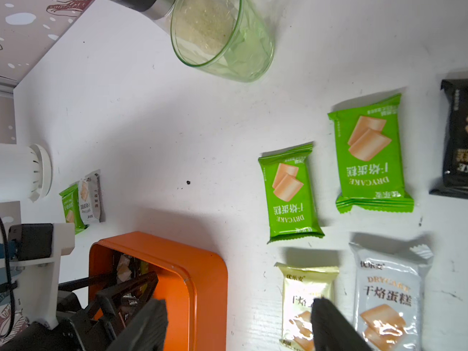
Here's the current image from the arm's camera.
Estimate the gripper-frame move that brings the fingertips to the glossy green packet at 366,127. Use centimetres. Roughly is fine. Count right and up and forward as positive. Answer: (10, 3, 12)
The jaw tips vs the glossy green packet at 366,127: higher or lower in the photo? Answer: lower
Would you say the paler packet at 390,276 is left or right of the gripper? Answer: right
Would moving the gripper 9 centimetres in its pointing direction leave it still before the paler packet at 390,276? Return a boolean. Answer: false
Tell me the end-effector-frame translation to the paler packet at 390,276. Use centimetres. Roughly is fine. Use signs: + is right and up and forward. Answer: (11, -6, 7)
